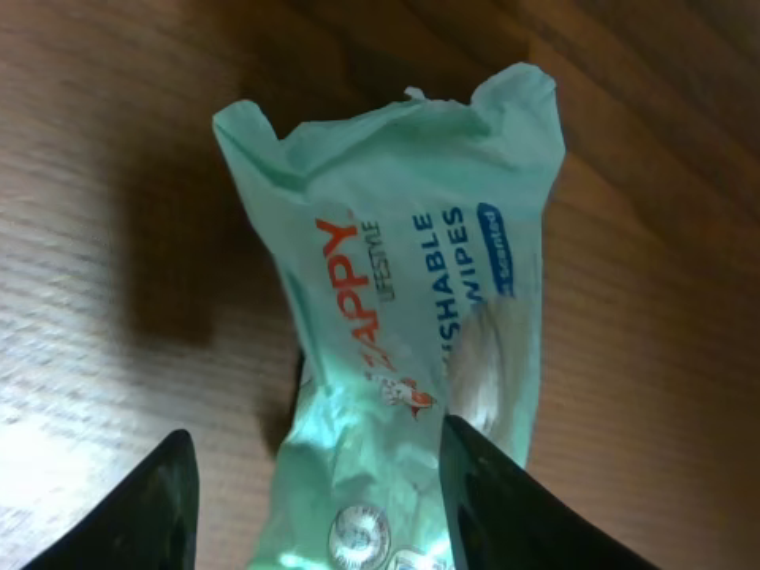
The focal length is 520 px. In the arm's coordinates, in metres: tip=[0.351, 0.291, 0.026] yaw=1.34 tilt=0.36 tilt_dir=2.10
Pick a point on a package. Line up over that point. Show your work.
Package: at (396, 195)
Spot straight below the gripper: (269, 400)
Error right in the image ~ 0.024 m
Error up in the image ~ 0.050 m
Image right, in the arm's axes = (cos(yaw), sin(yaw)) = (cos(1.34), sin(1.34)) = (0.229, 0.973)
Image up, in the arm's axes = (-sin(yaw), cos(yaw)) = (-0.973, 0.229)
Move = error right * image right + error up * image up = 0.024 * (0.229, 0.973) + 0.050 * (-0.973, 0.229) = (-0.043, 0.035) m
Goal = tip + move = (0.351, 0.291) + (-0.043, 0.035) = (0.308, 0.326) m
Distance to move = sqrt((-0.043)**2 + 0.035**2) = 0.055 m
Lined up before the move (within 0.02 m)? 0.055 >= 0.02, so no
